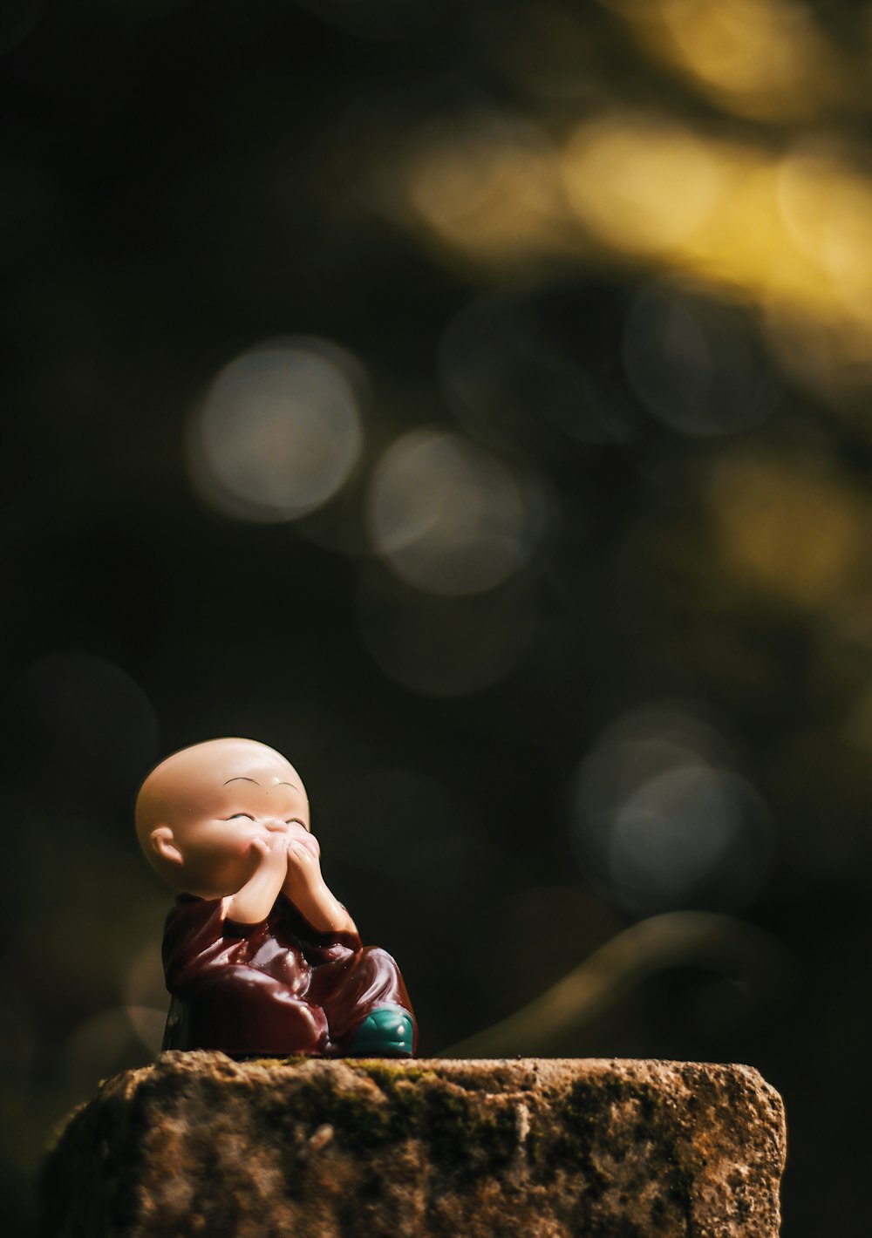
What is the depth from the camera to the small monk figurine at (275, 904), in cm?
62.0
